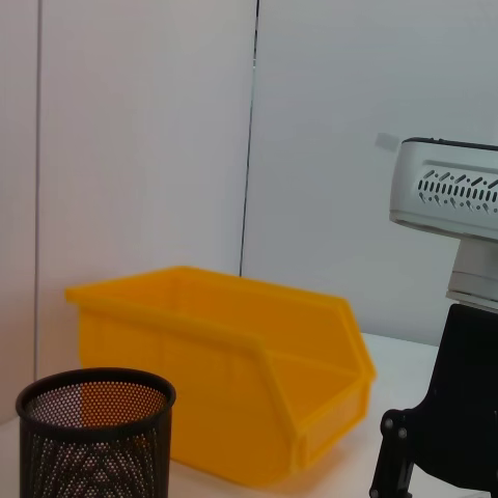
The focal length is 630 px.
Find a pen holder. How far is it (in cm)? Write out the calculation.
Pixel: (93, 436)
Opposite edges: (20, 433), (171, 433)
Size in pixels = 171 − 20 = 151 px
True size ≈ 7.7 cm
Distance = focal length × true size / size in pixels = 630 × 7.7 / 151 = 32.1 cm
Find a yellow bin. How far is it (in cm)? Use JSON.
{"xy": [223, 374], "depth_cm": 44.6}
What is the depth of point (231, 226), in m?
0.88
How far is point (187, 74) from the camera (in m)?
0.72
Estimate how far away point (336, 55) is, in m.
0.86
